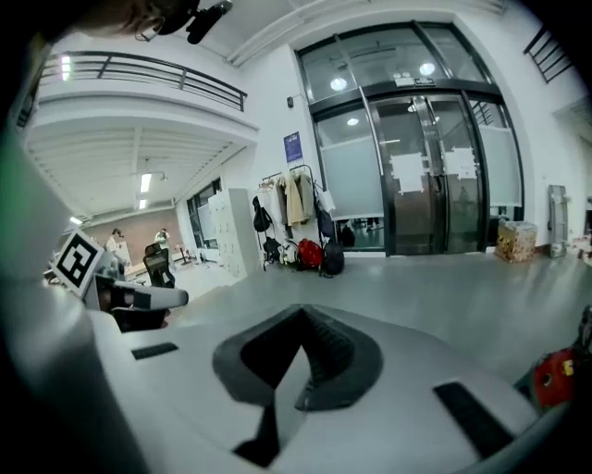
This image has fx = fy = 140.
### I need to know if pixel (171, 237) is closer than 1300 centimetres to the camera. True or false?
true

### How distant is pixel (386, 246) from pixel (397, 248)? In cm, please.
Around 18.9 centimetres.

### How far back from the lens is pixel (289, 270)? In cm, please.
Maybe 224.5 centimetres.

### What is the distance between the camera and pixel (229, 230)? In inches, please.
Roughly 104.5 inches.

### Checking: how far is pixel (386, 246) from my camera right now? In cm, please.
Around 202.1 centimetres.

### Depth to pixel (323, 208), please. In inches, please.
That's 72.3 inches.

